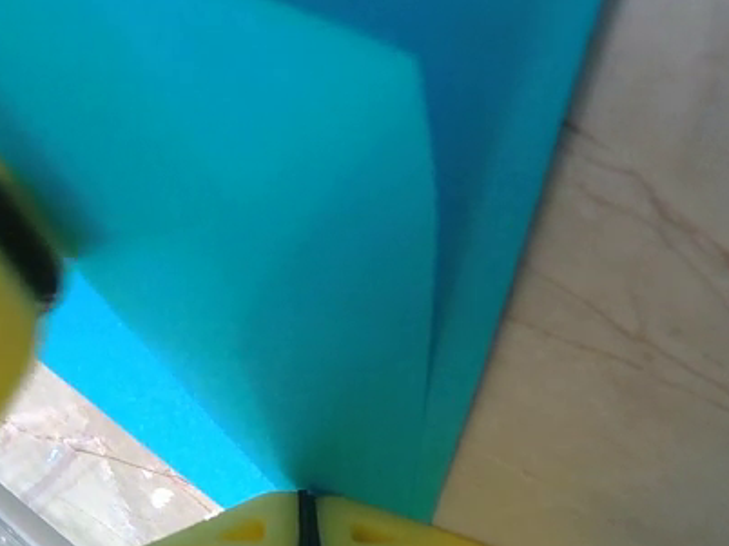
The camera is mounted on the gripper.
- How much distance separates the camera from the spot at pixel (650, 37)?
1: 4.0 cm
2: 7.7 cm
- 1
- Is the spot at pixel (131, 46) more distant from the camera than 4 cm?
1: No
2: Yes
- 2
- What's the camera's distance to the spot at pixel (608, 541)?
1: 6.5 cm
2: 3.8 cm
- 1
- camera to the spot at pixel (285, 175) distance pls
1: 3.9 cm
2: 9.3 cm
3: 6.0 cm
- 3
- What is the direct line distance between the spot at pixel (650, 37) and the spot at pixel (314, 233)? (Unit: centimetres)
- 3.1 cm
